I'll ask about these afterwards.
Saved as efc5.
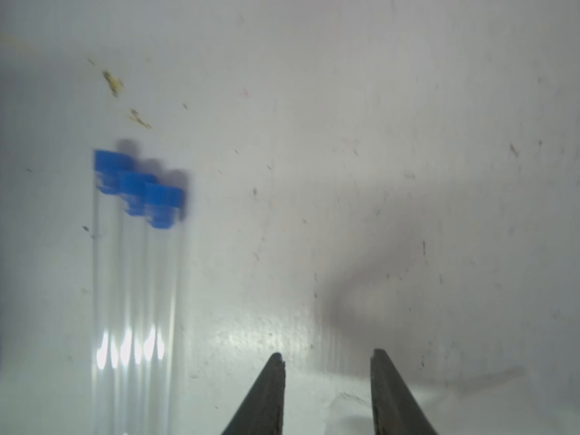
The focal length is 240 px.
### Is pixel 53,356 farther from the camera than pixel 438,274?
Yes

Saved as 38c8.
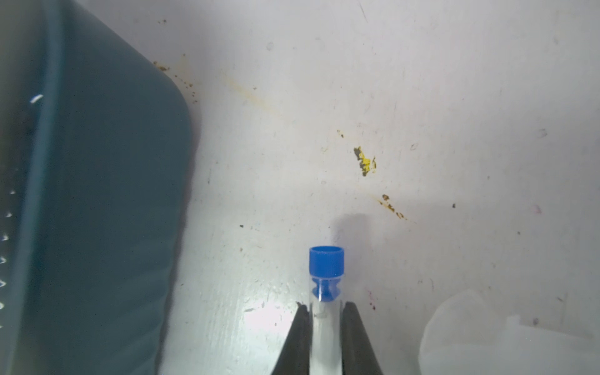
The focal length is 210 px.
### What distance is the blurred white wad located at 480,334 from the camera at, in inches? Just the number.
3.6

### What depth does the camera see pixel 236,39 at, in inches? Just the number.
5.0

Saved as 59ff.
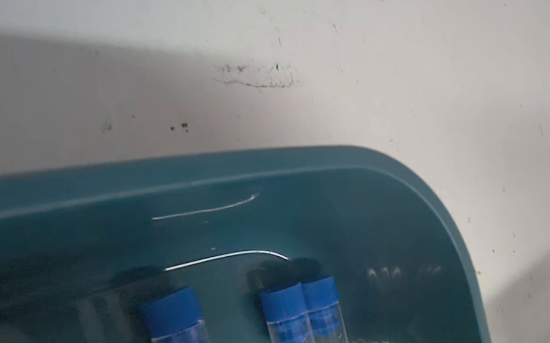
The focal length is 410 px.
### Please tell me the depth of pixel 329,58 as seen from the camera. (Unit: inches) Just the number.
7.9

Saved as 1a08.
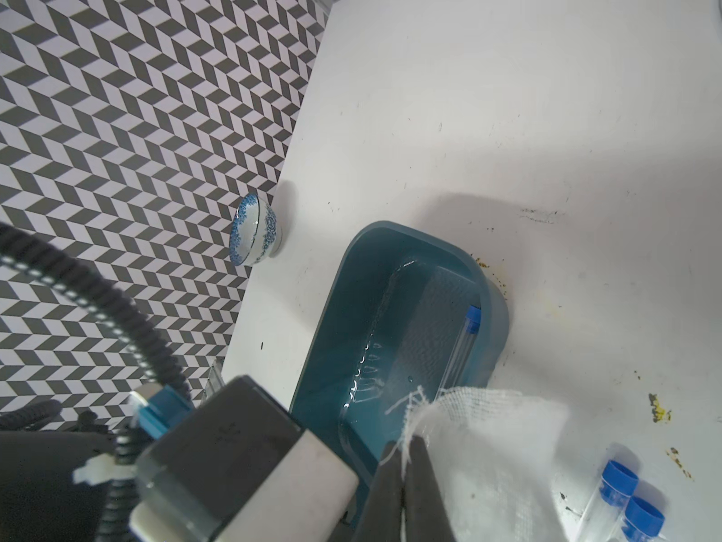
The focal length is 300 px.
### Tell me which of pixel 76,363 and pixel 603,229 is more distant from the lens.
pixel 76,363

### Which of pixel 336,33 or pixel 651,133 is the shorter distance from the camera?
pixel 651,133

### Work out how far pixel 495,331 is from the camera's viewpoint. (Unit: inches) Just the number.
7.8

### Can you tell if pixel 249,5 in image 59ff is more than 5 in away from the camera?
Yes

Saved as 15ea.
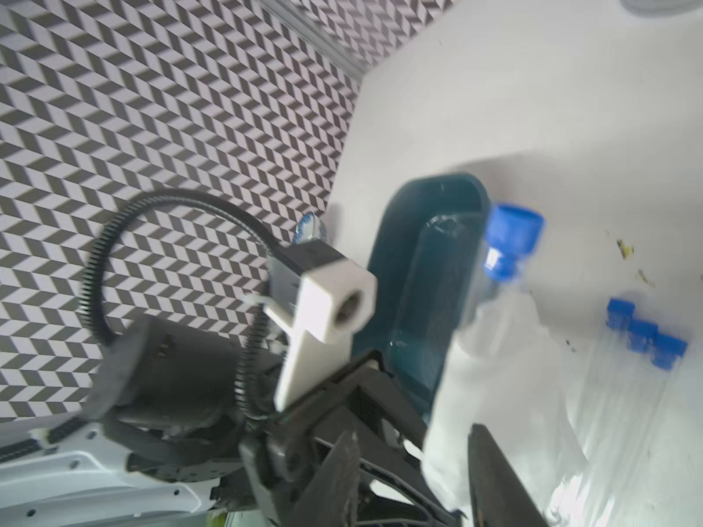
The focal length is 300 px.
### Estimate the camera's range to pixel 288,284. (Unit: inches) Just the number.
5.6

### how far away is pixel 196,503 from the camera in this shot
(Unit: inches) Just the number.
11.4

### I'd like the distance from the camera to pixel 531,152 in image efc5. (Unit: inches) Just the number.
3.8

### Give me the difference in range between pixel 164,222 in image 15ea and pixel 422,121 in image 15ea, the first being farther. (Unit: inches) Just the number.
6.0

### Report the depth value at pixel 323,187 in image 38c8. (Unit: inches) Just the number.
4.4

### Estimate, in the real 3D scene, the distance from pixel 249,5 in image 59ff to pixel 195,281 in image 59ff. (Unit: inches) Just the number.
4.2

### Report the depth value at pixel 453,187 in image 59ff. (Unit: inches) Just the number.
9.3

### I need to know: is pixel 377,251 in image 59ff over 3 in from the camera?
Yes

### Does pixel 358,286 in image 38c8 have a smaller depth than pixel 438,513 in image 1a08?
No

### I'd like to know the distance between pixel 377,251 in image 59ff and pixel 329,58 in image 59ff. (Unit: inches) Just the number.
3.8

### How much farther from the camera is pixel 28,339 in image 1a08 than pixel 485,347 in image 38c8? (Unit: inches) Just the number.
16.0

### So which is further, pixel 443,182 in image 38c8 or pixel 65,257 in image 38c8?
pixel 443,182 in image 38c8

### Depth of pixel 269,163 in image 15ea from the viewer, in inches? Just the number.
27.3

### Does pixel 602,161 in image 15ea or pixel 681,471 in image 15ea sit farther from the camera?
pixel 602,161 in image 15ea

